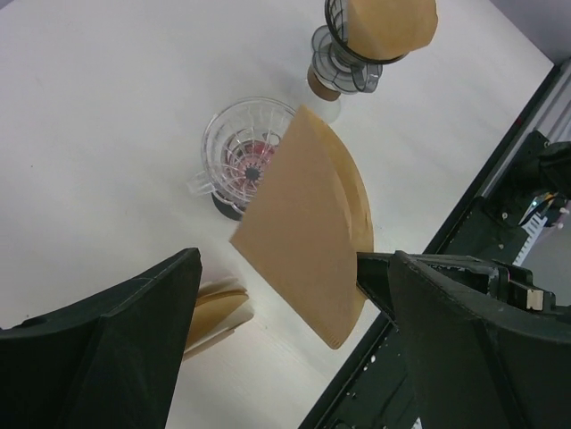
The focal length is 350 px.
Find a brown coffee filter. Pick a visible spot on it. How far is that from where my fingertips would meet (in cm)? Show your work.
Where the fingertips would meet: pixel (292, 260), depth ≈ 14.9 cm
Brown coffee filter: pixel (387, 29), depth ≈ 32.4 cm
Ahead = object depth - fingertip depth = 32.4 - 14.9 = 17.5 cm
Right of the fingertips ≈ 9.1 cm
Down from the fingertips ≈ -19.3 cm
Distance = sqrt(ahead^2 + right^2 + down^2) = sqrt(17.5^2 + 9.1^2 + (-19.3)^2) = 27.6 cm
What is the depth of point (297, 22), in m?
0.574
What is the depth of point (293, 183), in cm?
20.9
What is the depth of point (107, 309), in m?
0.083
